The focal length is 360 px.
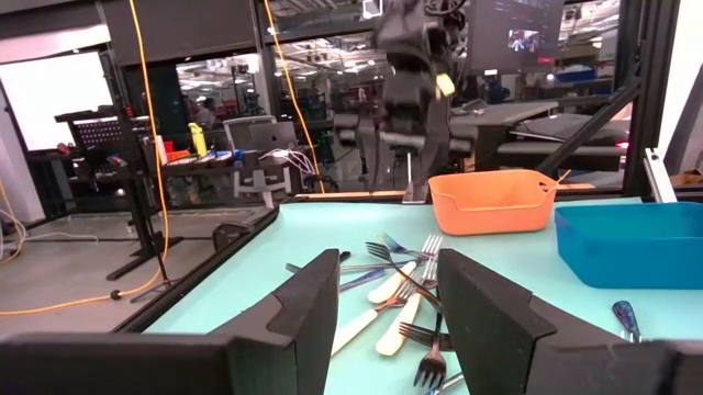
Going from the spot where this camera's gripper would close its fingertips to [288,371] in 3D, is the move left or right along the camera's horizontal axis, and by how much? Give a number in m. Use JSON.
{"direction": "left", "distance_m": 0.020}

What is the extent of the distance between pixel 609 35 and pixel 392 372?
392.3cm

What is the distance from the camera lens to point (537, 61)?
46.99 inches

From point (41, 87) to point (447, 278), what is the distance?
4679mm

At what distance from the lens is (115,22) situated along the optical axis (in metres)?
3.388

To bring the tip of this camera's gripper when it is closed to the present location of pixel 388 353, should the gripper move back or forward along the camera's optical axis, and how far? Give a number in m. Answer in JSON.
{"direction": "forward", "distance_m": 0.234}

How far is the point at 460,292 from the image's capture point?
0.087 meters

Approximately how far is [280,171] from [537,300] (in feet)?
7.341

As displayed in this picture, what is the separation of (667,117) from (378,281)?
0.596 metres

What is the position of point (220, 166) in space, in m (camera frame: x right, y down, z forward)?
(-0.807, -0.210, 2.132)

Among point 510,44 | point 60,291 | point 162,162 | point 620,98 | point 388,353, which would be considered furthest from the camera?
point 60,291

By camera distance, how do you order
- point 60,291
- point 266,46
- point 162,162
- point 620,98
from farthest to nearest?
point 266,46, point 60,291, point 162,162, point 620,98

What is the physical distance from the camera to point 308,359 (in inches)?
2.62

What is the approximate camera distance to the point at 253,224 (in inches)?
27.73

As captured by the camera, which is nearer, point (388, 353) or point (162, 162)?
point (388, 353)

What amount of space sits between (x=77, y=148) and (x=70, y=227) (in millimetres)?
2085

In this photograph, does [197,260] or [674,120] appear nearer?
[674,120]

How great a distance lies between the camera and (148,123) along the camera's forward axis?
2102mm

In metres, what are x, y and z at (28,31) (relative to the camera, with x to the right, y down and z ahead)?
(-3.176, -1.653, 3.433)

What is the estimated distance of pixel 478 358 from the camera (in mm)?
79

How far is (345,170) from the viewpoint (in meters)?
3.620

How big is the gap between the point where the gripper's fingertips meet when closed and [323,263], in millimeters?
25

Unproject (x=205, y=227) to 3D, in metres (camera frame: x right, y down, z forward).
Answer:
(-1.416, 0.253, 3.377)

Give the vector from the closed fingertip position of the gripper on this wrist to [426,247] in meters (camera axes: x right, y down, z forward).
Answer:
(0.107, 0.056, 0.467)

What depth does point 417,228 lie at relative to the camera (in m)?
0.658

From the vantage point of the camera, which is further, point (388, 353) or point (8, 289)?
point (8, 289)

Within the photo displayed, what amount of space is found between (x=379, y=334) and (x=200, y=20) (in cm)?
381.3
